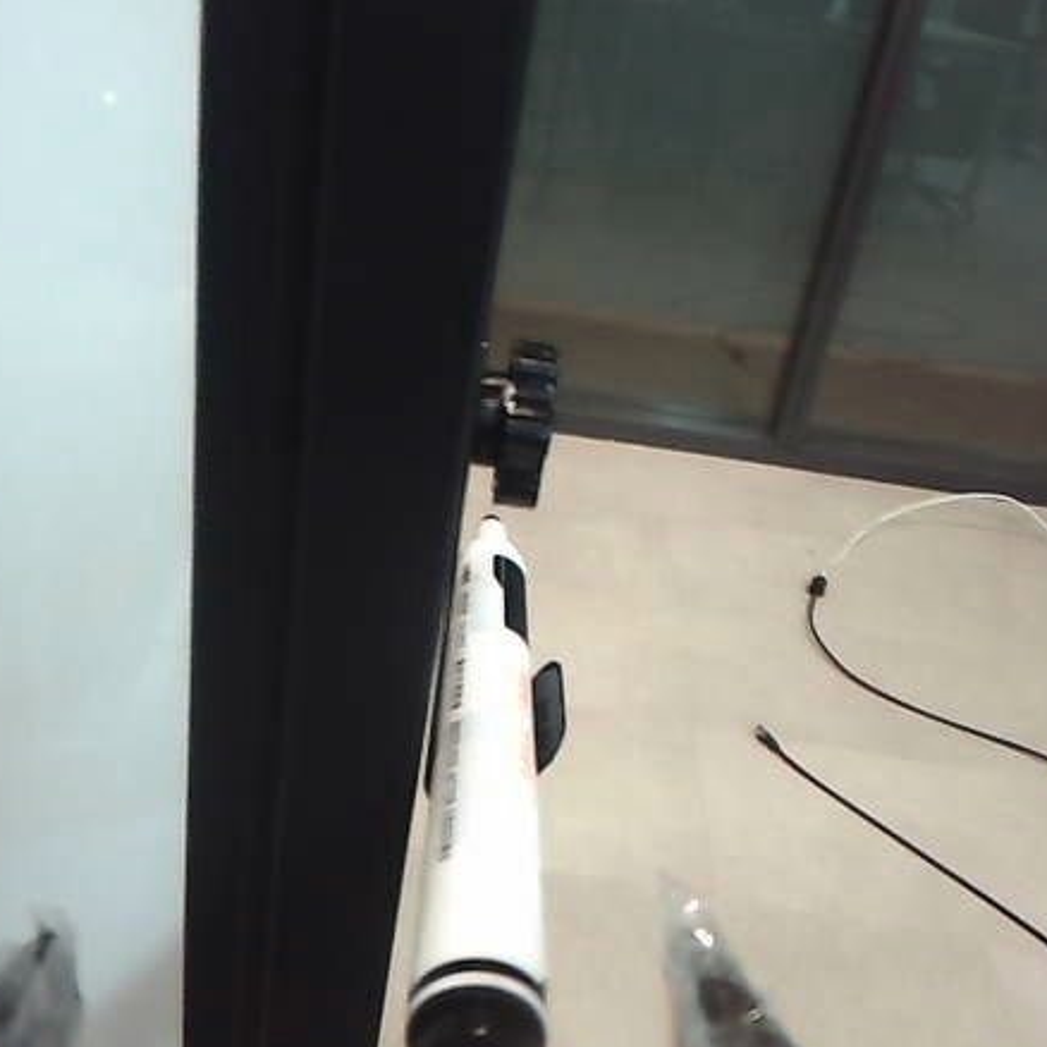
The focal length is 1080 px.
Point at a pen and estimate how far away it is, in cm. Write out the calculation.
Position in the image: (484, 830)
Endpoints: (427, 808), (540, 815)
Apparent size = sqrt((540 - 427)**2 + (815 - 808)**2) = 113 px
Actual size ~ 1.5 cm
Depth = focal length * actual size / apparent size = 1080 * 1.5 / 113 = 14.3 cm
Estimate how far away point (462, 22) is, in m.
0.107
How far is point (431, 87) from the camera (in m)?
0.110
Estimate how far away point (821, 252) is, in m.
2.054
